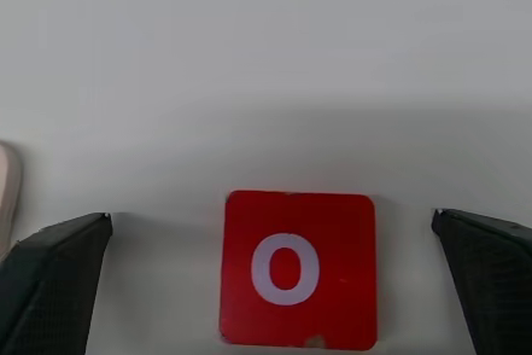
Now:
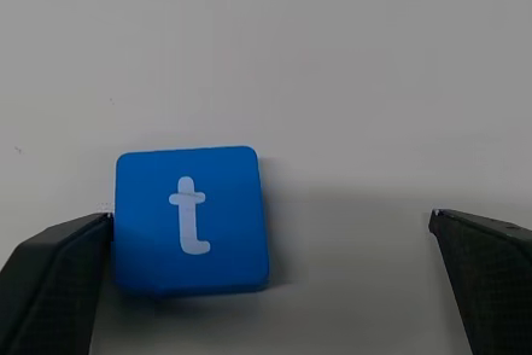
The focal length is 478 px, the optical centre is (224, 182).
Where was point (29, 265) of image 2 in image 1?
on the gripper
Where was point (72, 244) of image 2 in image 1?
on the gripper
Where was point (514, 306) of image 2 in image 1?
on the gripper
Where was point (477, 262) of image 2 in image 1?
on the gripper
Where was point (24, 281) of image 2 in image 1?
on the gripper
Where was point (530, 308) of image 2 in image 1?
on the gripper
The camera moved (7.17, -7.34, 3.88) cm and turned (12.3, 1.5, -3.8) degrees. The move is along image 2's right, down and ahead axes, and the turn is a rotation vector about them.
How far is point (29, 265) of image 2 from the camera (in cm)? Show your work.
In image 1: it moves with the camera, so can't triangulate
Depth: about 7.0 cm
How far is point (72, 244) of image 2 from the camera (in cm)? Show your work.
In image 1: it moves with the camera, so can't triangulate
Depth: about 7.8 cm
